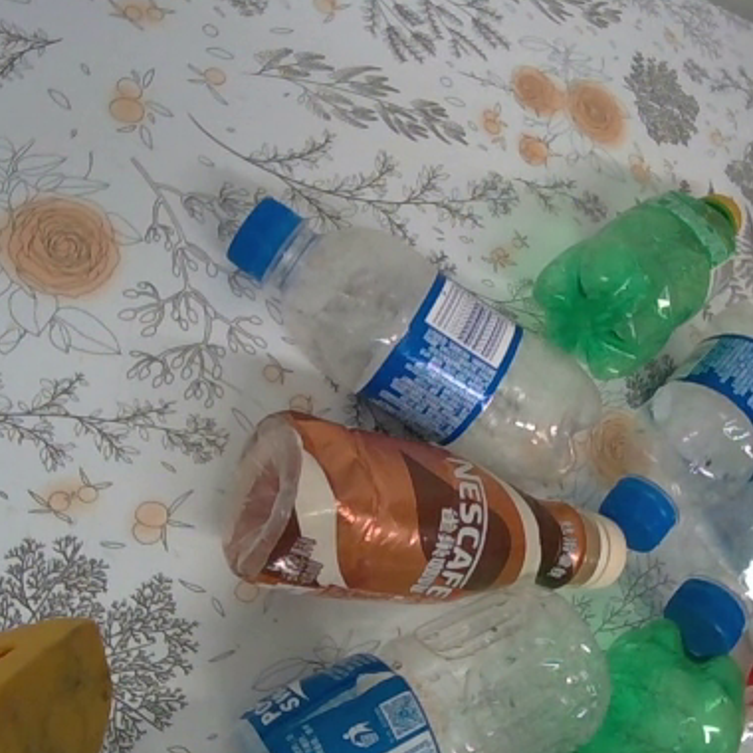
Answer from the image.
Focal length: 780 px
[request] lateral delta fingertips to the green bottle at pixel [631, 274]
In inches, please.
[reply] About 3 in right, I think.
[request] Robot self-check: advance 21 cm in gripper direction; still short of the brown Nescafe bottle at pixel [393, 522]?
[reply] no
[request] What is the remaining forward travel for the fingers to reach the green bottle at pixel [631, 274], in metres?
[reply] 0.25 m along the approach axis.
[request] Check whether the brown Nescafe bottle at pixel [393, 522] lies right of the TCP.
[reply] no
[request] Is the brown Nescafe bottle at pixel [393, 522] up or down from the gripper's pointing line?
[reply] The gripper should go down.
